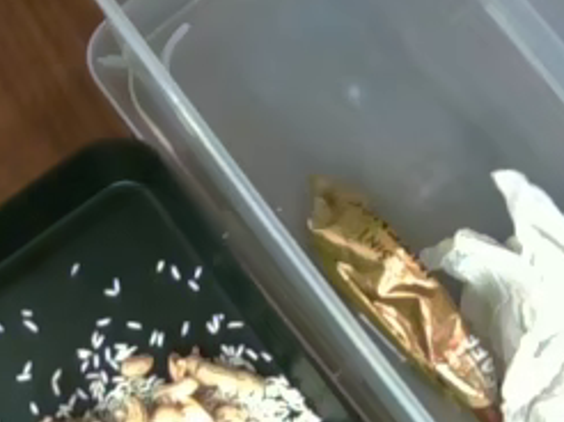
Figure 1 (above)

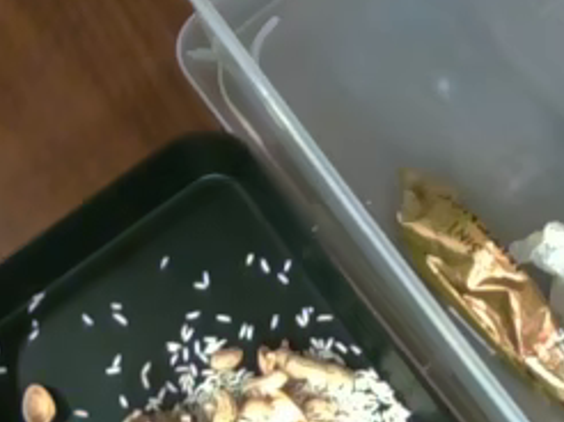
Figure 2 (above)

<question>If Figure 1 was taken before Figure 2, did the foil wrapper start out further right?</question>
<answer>No.</answer>
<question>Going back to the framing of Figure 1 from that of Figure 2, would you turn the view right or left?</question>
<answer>Right.</answer>
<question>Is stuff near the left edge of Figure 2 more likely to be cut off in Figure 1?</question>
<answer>Yes.</answer>
